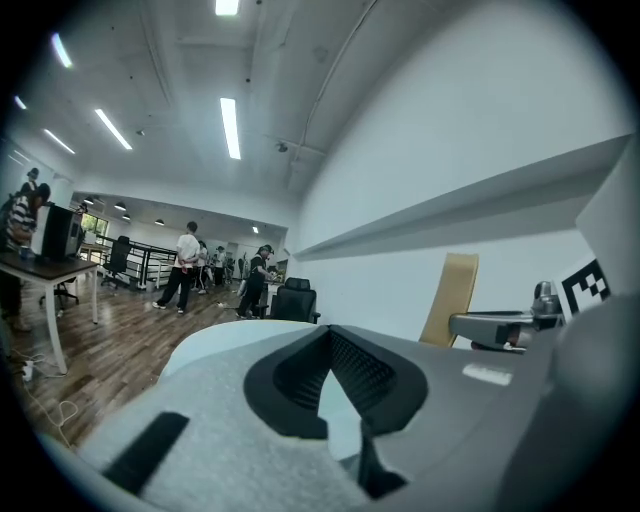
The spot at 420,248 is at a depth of 697mm.
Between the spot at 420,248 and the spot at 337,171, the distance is 1327mm.
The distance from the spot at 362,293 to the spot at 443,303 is 951mm.
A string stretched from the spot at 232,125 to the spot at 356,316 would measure 2618mm.
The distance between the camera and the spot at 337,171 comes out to 1591mm.
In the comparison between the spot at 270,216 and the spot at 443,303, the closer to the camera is the spot at 443,303.
